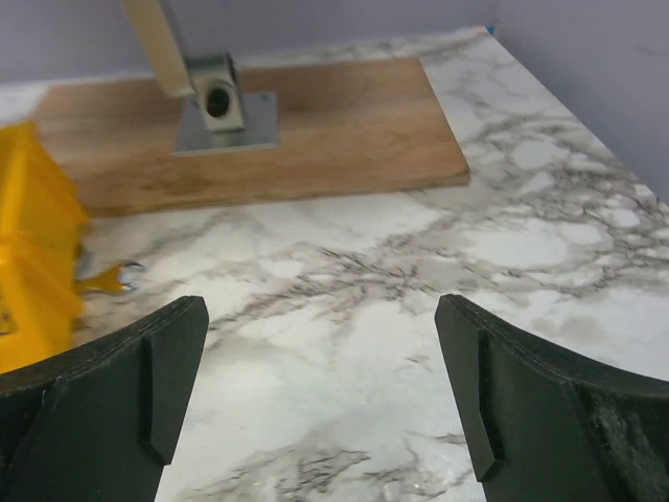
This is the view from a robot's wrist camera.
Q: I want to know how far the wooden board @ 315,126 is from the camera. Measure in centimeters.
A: 41.0 cm
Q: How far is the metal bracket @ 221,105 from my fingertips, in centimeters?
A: 28.1 cm
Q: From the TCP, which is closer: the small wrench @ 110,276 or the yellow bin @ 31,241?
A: the yellow bin
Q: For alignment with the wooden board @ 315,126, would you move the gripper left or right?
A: left
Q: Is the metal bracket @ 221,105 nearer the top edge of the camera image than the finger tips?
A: yes
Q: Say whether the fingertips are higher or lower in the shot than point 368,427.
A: higher
